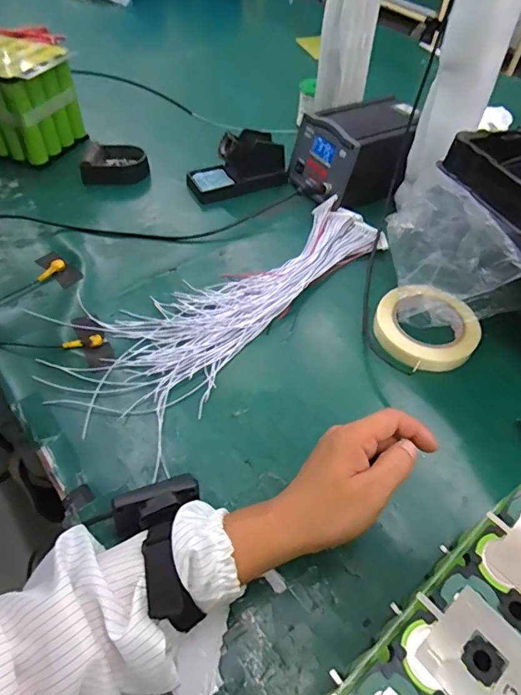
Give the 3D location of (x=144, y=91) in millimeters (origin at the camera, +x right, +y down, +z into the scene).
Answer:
(-249, -550, 1008)

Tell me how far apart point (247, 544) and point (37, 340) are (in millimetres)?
335

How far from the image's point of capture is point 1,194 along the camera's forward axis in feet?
2.356

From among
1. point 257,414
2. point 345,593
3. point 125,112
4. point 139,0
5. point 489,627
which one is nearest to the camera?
point 489,627

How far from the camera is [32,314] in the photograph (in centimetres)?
53.6

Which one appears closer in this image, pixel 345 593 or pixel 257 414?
pixel 345 593

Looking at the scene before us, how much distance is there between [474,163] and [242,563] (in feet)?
1.468

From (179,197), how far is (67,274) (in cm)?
22.8

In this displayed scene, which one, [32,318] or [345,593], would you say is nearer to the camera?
[345,593]

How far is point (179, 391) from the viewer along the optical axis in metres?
0.490

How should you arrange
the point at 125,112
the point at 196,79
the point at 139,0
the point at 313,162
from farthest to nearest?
1. the point at 196,79
2. the point at 139,0
3. the point at 125,112
4. the point at 313,162

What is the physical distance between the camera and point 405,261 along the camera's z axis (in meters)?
0.571

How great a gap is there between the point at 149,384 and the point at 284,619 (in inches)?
9.98

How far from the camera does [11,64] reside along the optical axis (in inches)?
28.89

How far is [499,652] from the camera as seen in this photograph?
0.781ft

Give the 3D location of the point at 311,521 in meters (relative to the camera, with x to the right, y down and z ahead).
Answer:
(0.036, 0.123, 0.331)

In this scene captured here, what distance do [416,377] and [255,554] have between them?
0.286 metres

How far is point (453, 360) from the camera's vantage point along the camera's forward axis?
0.526 m

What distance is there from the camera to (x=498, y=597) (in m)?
0.255

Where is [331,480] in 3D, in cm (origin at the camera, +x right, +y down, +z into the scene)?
(5.1, 9.7, 33.9)

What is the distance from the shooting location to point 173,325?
545 millimetres

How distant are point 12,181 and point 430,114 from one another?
627mm
